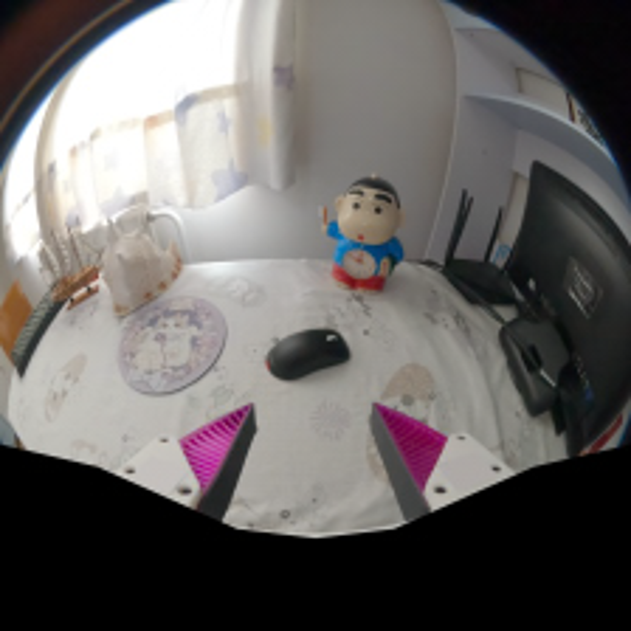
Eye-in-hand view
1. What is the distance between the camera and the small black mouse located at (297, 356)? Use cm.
Roughly 35.3 cm from the viewpoint.
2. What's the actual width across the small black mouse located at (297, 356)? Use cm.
Somewhere near 5.9 cm.
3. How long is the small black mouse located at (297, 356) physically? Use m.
That's around 0.119 m.
